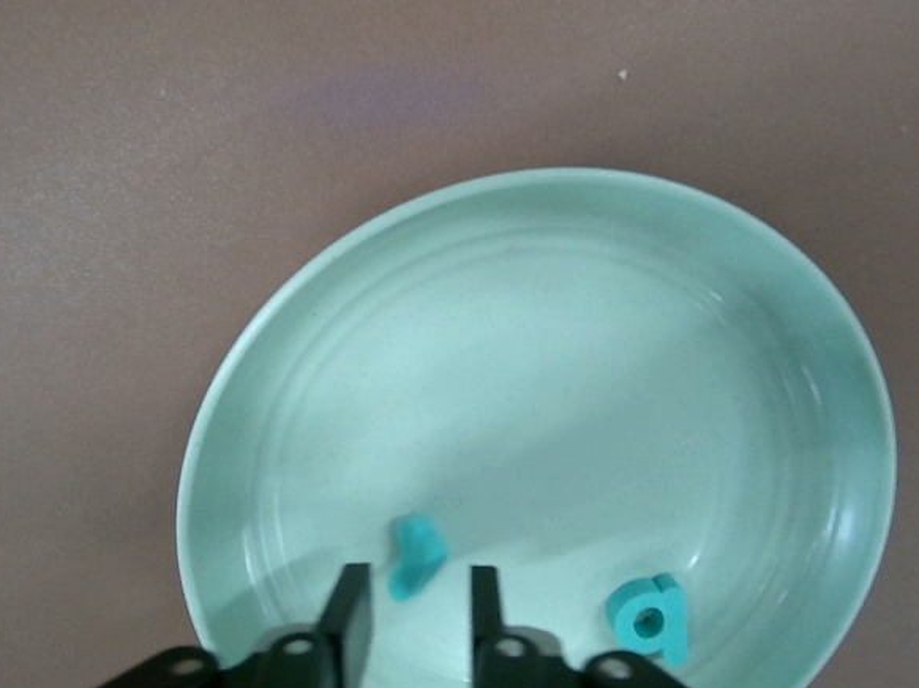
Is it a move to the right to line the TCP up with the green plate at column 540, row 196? Yep.
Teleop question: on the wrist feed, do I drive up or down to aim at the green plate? up
